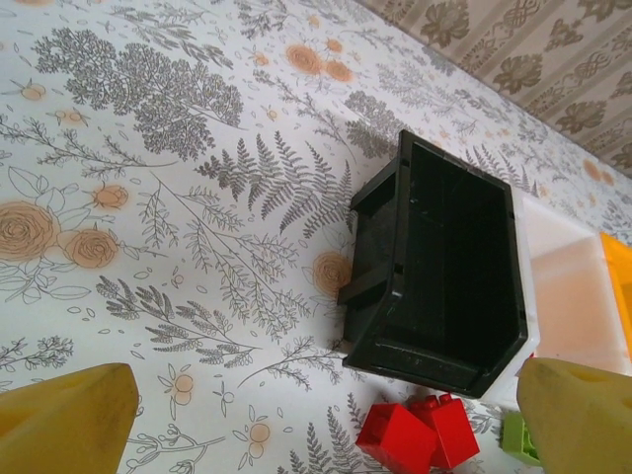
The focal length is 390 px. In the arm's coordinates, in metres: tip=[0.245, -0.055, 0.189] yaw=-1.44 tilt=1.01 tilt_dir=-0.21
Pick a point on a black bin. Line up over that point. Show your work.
Black bin: at (435, 320)
Where the gripper would land: (194, 413)
Error right in the picture: about 0.198 m
Error up in the picture: about 0.077 m
Picture right, in the arm's axes = (cos(yaw), sin(yaw)) = (cos(-1.44), sin(-1.44)) = (0.130, -0.991)
Picture up, in the arm's axes = (-sin(yaw), cos(yaw)) = (0.991, 0.130)
Move = error right * picture right + error up * picture up = 0.198 * (0.130, -0.991) + 0.077 * (0.991, 0.130) = (0.102, -0.186) m
Target = tip + move = (0.245, -0.055) + (0.102, -0.186) = (0.347, -0.241) m
Distance to move = sqrt(0.102^2 + (-0.186)^2) = 0.212 m
Lined up already (within 0.02 m)? 0.212 >= 0.02, so no
